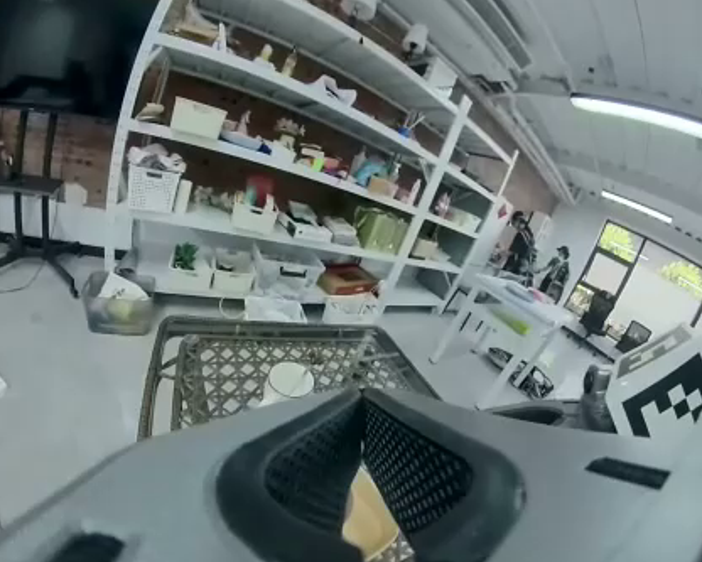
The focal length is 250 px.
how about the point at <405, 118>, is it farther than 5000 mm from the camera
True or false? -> False
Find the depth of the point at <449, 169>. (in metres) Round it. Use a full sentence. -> The camera sees the point at <449, 169> at a depth of 1.80 m.
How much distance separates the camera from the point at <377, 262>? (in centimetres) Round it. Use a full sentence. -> The camera sees the point at <377, 262> at a depth of 272 cm.
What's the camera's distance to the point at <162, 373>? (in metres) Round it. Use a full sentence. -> The camera sees the point at <162, 373> at a depth of 0.39 m.
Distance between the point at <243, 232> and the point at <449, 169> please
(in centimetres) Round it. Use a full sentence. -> The point at <449, 169> lies at a distance from the point at <243, 232> of about 156 cm.
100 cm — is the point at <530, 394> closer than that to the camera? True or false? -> False
